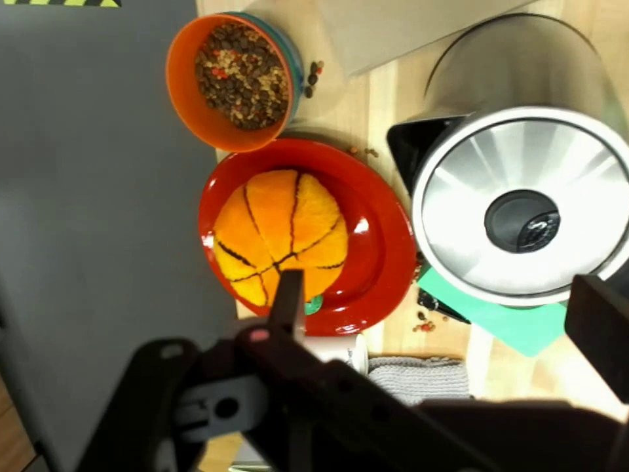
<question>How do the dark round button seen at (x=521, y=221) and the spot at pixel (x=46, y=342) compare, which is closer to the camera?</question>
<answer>dark round button seen at (x=521, y=221)</answer>
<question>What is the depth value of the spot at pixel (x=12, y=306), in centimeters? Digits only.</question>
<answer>256.5</answer>
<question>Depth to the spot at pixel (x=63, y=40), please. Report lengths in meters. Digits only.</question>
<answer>1.721</answer>
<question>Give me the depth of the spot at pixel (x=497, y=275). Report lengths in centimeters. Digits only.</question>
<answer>26.9</answer>
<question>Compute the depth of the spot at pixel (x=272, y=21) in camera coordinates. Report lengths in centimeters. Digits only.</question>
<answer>46.2</answer>
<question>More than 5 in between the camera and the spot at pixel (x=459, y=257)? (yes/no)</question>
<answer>yes</answer>
